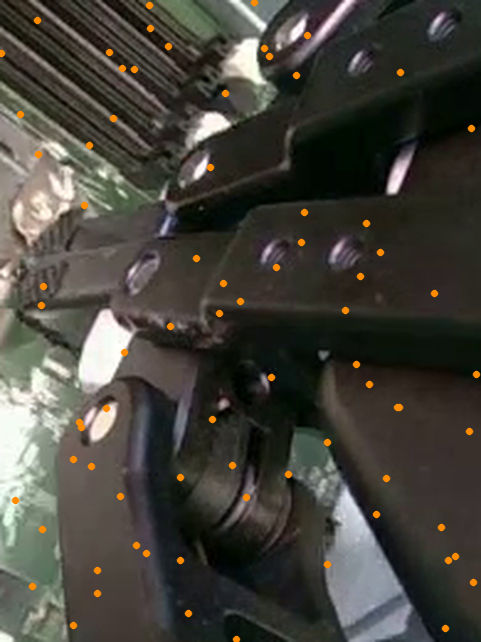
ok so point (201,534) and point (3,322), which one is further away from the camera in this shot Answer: point (3,322)
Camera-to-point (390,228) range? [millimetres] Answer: 81 mm
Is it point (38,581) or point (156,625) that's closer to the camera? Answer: point (156,625)
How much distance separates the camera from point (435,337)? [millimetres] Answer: 71 mm
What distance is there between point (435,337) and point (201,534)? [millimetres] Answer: 47 mm
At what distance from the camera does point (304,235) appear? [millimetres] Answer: 92 mm
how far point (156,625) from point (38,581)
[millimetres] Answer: 124 mm
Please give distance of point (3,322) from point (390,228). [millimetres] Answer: 128 mm
